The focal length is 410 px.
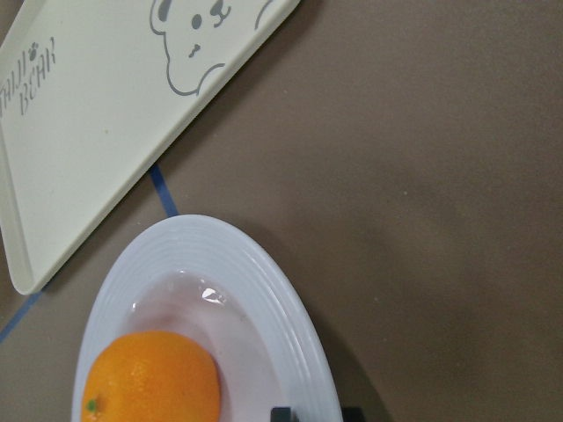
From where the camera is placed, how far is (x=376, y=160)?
0.183m

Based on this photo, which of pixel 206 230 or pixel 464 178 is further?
pixel 206 230

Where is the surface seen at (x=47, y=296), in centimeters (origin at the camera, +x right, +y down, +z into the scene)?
(-20.0, 7.4, 34.5)

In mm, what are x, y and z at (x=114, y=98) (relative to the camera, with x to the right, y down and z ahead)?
(-124, -82, 301)

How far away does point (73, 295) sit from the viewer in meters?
0.320

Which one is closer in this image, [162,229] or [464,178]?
[464,178]

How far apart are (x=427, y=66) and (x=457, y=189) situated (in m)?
0.055

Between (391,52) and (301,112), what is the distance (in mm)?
51

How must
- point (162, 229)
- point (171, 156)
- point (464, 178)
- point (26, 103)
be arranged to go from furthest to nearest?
point (26, 103)
point (171, 156)
point (162, 229)
point (464, 178)

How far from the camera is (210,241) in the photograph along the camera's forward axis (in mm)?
188

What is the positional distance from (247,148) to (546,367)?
16.7 centimetres

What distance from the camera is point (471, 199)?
0.158 meters

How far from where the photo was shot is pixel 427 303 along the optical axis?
0.164 m

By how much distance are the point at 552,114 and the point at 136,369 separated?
194 millimetres

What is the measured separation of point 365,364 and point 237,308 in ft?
0.203

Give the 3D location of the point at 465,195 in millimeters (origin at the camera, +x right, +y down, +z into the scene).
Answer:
(72, -5, 159)

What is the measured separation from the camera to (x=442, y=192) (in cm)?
16.4

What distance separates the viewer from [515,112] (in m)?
0.151

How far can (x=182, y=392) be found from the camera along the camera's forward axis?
18.2cm

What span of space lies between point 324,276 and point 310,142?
67 millimetres

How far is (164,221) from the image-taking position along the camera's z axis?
0.688ft

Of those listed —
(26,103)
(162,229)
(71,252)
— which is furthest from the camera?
(26,103)

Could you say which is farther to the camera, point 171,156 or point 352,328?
point 171,156
